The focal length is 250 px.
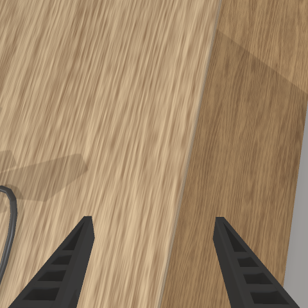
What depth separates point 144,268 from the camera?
9.05 inches

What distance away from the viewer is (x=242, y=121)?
3.056 ft

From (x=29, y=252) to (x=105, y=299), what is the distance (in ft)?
0.308

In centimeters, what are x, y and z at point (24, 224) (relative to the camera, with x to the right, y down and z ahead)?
(-13.8, 7.5, 26.3)

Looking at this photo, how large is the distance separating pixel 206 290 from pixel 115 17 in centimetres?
85.4

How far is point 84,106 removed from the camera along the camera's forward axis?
277mm

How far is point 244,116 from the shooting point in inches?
36.76

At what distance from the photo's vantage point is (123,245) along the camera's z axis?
0.238m

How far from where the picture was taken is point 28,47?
1.022 ft

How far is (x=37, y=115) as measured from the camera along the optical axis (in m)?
0.288

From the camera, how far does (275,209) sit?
851 millimetres

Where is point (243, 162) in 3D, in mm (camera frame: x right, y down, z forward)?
(317, 31, 901)

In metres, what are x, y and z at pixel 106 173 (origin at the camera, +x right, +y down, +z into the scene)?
(-0.049, 0.020, 0.256)

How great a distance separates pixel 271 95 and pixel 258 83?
0.216 feet

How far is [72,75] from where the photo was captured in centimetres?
28.9

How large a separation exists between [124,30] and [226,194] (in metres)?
0.728
